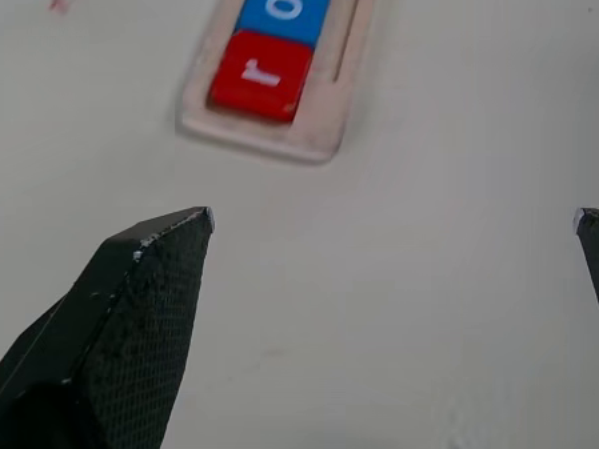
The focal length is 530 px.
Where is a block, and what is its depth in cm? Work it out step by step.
Pixel: (258, 81)
Opposite edges: (220, 64), (301, 86)
Span in pixels = sqrt((301 - 220)^2 + (86 - 64)^2) = 84 px
Real span: about 3.0 cm
Distance from the camera = focal length * real span / span in pixels = 530 * 3.0 / 84 = 18.9 cm
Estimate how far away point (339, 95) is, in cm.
19.9
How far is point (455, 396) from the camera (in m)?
0.163
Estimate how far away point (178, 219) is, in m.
0.089
